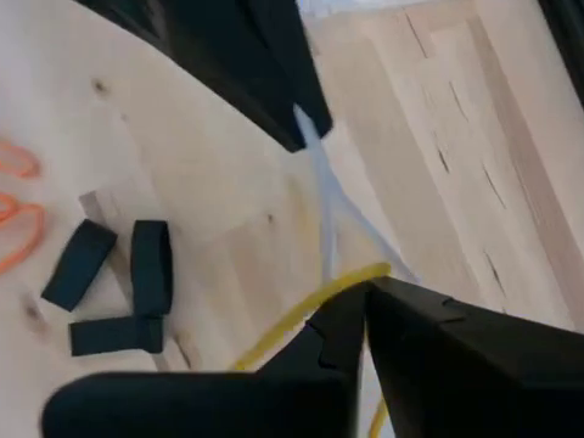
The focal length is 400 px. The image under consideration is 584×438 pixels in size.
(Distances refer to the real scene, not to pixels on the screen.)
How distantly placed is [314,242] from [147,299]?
108 mm

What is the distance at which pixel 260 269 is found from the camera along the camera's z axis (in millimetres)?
260

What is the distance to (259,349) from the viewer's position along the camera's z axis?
25.7 cm

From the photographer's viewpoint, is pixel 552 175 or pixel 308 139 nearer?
pixel 308 139

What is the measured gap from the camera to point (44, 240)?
250 millimetres

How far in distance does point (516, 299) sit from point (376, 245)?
0.11m

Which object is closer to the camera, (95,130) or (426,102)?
(95,130)

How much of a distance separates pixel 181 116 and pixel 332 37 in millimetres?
116

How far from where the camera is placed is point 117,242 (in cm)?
25.3

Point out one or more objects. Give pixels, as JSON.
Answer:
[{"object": "yellow rubber band", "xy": [326, 288]}]

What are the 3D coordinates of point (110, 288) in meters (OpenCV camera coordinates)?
(-0.111, 0.043, 0.251)

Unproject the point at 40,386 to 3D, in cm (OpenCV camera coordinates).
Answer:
(-14.9, 10.0, 24.5)

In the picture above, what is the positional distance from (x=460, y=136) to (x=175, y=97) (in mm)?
198

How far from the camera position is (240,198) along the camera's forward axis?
0.857 ft

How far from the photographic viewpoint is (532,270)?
0.28 metres

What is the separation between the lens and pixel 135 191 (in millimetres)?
256

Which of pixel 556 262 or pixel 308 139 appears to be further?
pixel 556 262

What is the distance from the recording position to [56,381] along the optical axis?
246 millimetres
